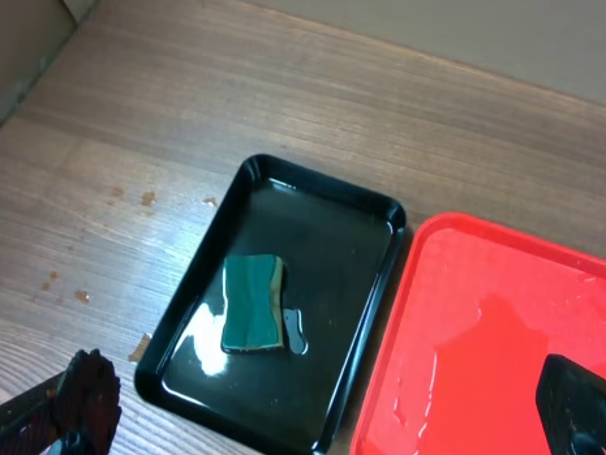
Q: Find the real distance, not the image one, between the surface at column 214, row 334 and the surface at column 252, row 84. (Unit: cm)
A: 31.7
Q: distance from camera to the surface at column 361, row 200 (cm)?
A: 45.6
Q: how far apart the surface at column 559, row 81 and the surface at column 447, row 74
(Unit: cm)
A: 13.9
